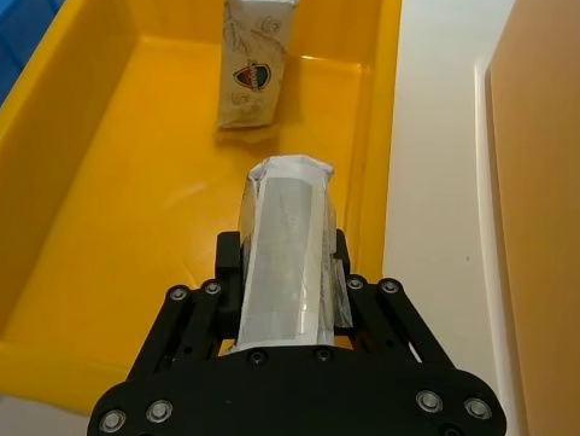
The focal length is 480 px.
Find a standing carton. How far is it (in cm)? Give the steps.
Position in the image: (257, 21)
Opposite edges: (223, 14), (293, 16)
Span in the image = √((293 - 223)² + (16 - 14)²) = 70 px
Real span ≈ 3.2 cm
Distance from the camera = focal length × real span / span in the image = 480 × 3.2 / 70 = 21.9 cm
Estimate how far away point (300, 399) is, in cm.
10.7
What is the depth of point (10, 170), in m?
0.21
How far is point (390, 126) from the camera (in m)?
0.21
